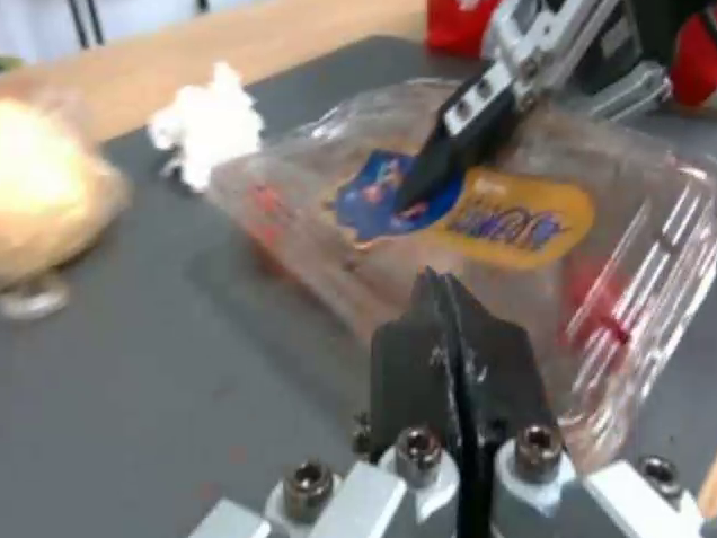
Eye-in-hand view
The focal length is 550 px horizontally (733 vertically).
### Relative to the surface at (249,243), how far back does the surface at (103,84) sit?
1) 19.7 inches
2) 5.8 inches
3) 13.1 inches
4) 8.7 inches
4) 8.7 inches

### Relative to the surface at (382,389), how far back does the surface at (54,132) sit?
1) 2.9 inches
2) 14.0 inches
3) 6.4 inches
3) 6.4 inches

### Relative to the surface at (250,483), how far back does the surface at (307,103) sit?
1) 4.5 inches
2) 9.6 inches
2) 9.6 inches

